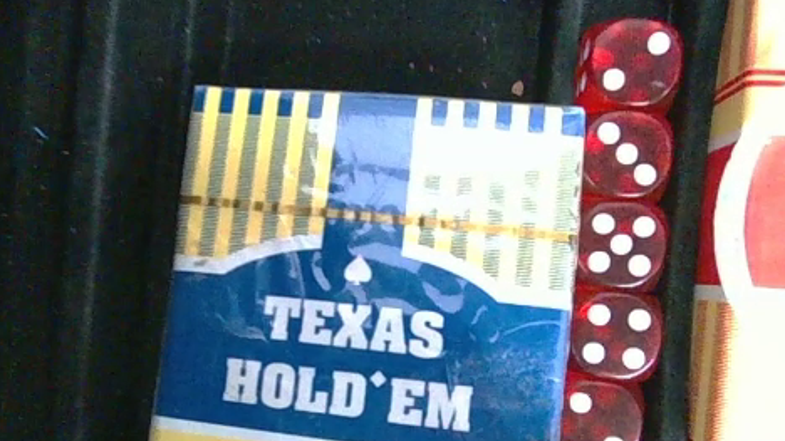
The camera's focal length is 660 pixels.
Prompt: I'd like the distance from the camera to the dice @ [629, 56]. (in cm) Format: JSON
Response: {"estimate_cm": 11}

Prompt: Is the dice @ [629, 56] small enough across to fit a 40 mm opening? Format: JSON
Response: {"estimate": true}

